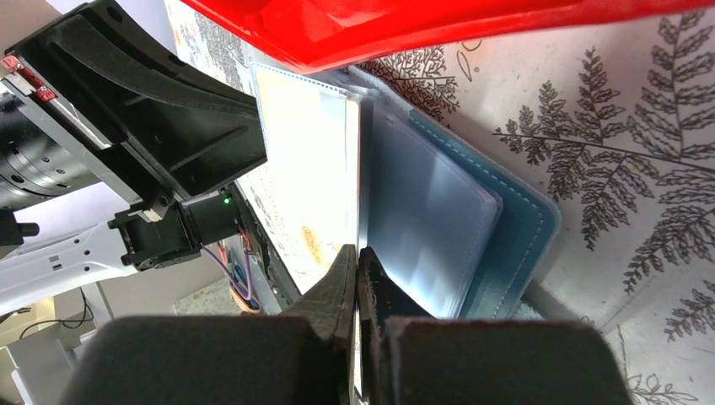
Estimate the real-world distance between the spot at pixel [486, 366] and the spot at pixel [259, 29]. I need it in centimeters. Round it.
Straight line: 11 centimeters.
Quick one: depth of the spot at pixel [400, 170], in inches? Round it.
6 inches or so.
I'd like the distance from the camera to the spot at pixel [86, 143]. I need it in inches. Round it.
Its depth is about 7 inches.
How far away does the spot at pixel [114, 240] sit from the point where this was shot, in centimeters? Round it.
Somewhere near 42 centimeters.
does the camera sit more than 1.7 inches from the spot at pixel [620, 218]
yes
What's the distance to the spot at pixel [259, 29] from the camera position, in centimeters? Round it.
It's 11 centimeters away.
